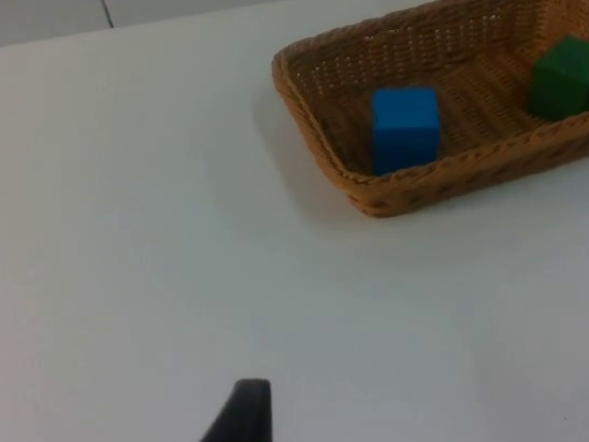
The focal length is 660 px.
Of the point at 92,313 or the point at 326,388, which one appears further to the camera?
the point at 92,313

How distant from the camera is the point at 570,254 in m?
0.49

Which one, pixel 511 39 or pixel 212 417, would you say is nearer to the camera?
pixel 212 417

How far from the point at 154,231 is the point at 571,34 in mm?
407

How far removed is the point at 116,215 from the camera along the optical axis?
0.55m

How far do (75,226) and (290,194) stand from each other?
0.586ft

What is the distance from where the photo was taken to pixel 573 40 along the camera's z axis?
551 mm

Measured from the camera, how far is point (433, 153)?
1.691ft

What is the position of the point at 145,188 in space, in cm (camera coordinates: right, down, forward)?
(-12.8, -2.8, 56.6)

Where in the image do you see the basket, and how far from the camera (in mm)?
[447, 182], 495 mm

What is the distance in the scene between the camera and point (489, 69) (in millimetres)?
620

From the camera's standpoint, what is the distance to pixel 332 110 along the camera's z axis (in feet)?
1.97

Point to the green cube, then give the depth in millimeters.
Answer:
(573, 73), 524 millimeters

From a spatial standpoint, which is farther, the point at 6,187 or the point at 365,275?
the point at 6,187

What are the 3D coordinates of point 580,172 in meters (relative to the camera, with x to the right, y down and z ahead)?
(0.232, -0.039, 0.542)

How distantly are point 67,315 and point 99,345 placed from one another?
0.04 m

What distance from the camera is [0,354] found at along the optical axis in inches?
18.28

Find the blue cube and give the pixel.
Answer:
[406, 128]

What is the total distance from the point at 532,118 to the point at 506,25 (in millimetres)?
109

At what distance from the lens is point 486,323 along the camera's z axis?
454 millimetres
